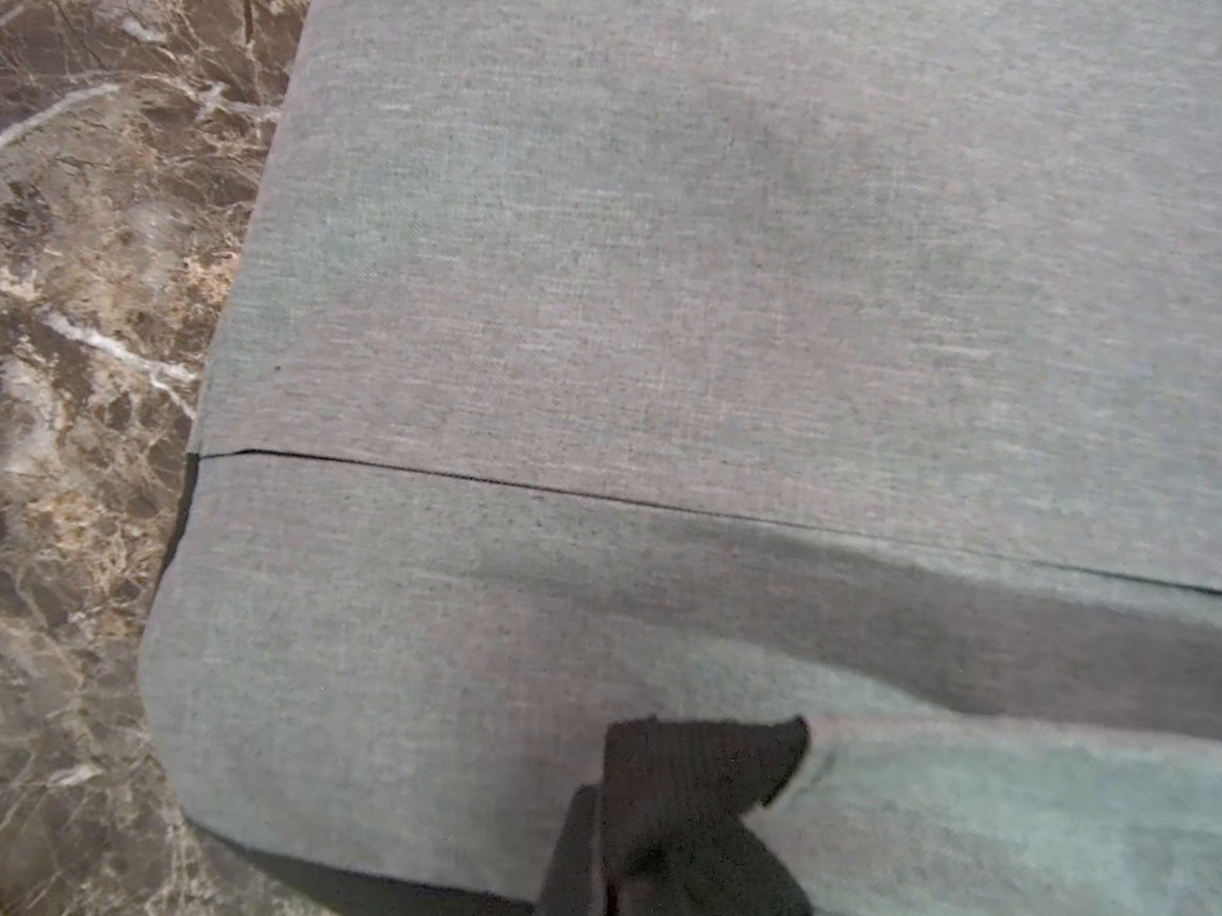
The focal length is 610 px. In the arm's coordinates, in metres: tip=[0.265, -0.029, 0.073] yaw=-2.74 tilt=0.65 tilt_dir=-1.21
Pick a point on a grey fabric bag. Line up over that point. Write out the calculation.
Grey fabric bag: pixel (861, 322)
Where the gripper would land: (609, 813)
Error right in the picture ≈ 0.051 m
Error up in the picture ≈ 0.081 m
Picture right, in the arm's axes = (cos(yaw), sin(yaw)) = (cos(-2.74), sin(-2.74)) = (-0.920, -0.391)
Picture up, in the arm's axes = (-sin(yaw), cos(yaw)) = (0.391, -0.920)
Move = error right × picture right + error up × picture up = 0.051 × (-0.920, -0.391) + 0.081 × (0.391, -0.920) = (-0.015, -0.094) m
New position = tip + move = (0.265, -0.029) + (-0.015, -0.094) = (0.250, -0.123) m
Distance to move = √((-0.015)² + (-0.094)²) = 0.095 m
Lined up to begin with (within 0.02 m)? 0.095 ≥ 0.02, so no
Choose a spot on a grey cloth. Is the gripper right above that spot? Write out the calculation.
Grey cloth: pixel (966, 234)
Where the gripper would land: (609, 813)
Error right in the picture ≈ 0.073 m
Error up in the picture ≈ 0.097 m
Picture right, in the arm's axes = (cos(yaw), sin(yaw)) = (cos(-2.74), sin(-2.74)) = (-0.920, -0.391)
Picture up, in the arm's axes = (-sin(yaw), cos(yaw)) = (0.391, -0.920)
Move = error right × picture right + error up × picture up = 0.073 × (-0.920, -0.391) + 0.097 × (0.391, -0.920) = (-0.029, -0.118) m
New position = tip + move = (0.265, -0.029) + (-0.029, -0.118) = (0.236, -0.147) m
Distance to move = √((-0.029)² + (-0.118)²) = 0.122 m
Lined up (within 0.02 m)? 0.122 ≥ 0.02, so no
